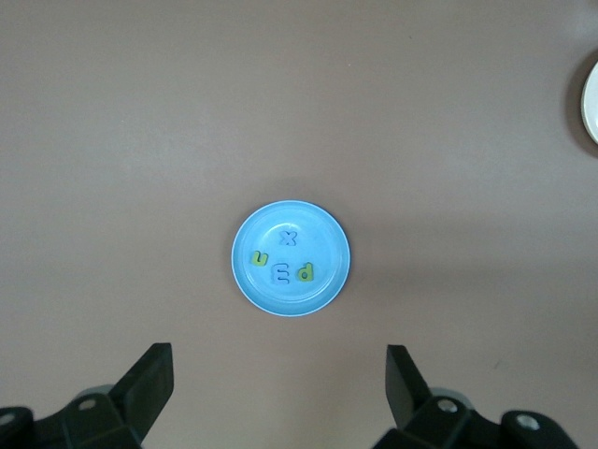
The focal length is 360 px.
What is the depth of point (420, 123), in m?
0.61
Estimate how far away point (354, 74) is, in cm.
60.1
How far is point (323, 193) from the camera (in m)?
0.62
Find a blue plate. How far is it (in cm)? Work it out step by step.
Pixel: (291, 256)
Edge pixels: (232, 258), (349, 258)
Size in pixels = 349 - 232 = 117 px
Real size ≈ 20.0 cm
Depth = focal length × real size / size in pixels = 360 × 20.0 / 117 = 61.5 cm
